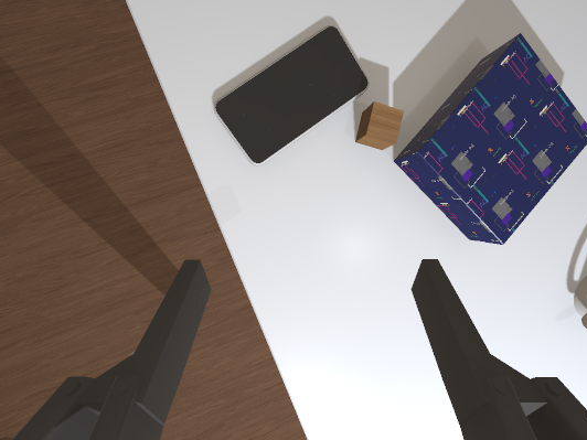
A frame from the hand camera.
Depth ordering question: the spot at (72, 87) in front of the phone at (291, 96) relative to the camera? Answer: no
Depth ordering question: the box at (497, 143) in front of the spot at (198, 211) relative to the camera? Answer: yes
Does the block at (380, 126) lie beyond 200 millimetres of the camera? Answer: yes
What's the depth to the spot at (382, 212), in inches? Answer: roughly 12.3 inches
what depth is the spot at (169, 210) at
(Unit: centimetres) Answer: roughly 108.3 centimetres
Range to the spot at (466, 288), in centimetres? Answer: roughly 32.9 centimetres
